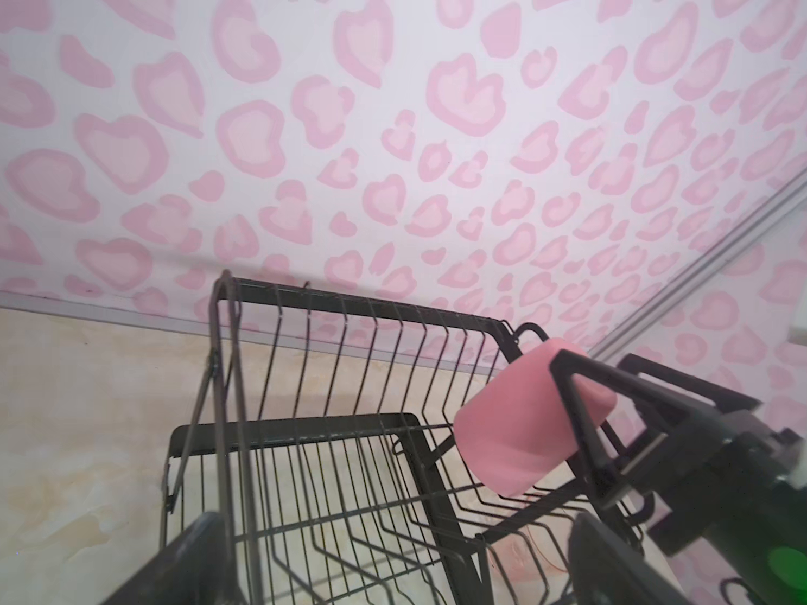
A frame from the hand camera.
1. to point at the dish rack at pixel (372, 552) how must the gripper move in left right and up down
The lateral and vertical move bringing the gripper in line with the dish rack is 1 in to the left and 12 in down.
2. Along the approach axis, how far is the dish rack ahead of the jaws?
Along the tool axis, the dish rack sits beyond the tool tip by 8 in.
3. How far must the end effector move forward until its tips are level with the opaque pink cup?
In the pointing direction, the distance still to close between the jaws and the opaque pink cup is 5 in.
4. Compared with the jaws, is the opaque pink cup on the left or the right?
To line up with the opaque pink cup, the gripper must shift right.
